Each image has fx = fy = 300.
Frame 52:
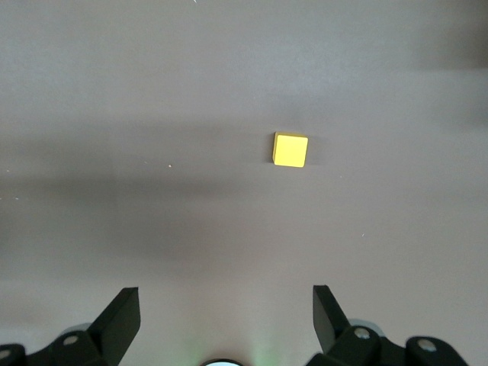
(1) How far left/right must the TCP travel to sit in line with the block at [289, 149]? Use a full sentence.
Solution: In the left-right direction, the block at [289, 149] is displaced from the claw by 8.6 centimetres to the right.
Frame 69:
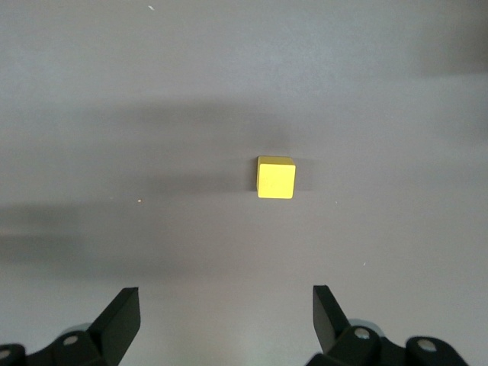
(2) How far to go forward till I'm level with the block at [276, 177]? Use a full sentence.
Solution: The remaining forward travel before the fingers are even with the block at [276, 177] is 25.8 centimetres.
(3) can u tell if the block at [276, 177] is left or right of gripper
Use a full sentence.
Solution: To grasp the block at [276, 177], the jaws have to slide right.
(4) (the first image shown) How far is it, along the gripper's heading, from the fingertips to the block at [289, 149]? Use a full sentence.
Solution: Ignoring sideways offset, the block at [289, 149] is ahead of the fingertips along the tool axis by 33.2 centimetres.
